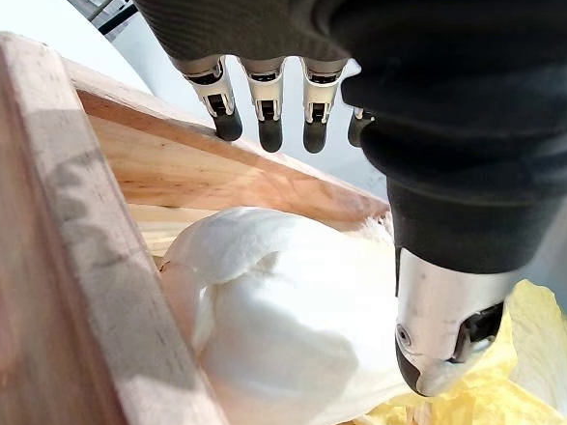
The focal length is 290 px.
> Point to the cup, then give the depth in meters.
not in view
> Taking depth into account, what's the distance between the surface at (44, 212) and the surface at (314, 416)?
around 0.099 meters
> At which pixel can you see a pale wooden produce stand, and how far away, in meters?
(63, 251), 0.059 meters
